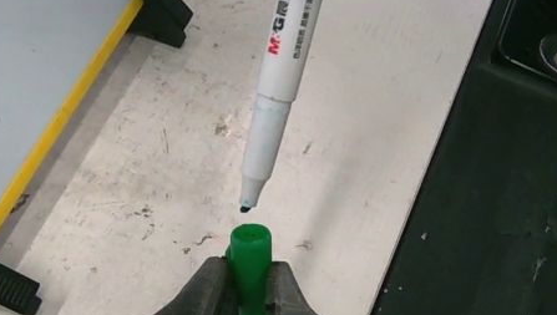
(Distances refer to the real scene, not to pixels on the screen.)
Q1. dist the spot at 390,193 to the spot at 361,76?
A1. 0.068 metres

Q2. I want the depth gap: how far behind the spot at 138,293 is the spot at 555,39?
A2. 0.098 metres

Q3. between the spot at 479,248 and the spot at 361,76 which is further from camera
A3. the spot at 361,76

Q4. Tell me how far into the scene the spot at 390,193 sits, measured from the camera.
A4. 0.256 metres

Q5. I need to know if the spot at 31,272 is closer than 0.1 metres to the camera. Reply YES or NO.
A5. NO

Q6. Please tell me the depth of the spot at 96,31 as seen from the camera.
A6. 0.240 metres

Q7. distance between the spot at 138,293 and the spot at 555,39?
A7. 0.266 metres

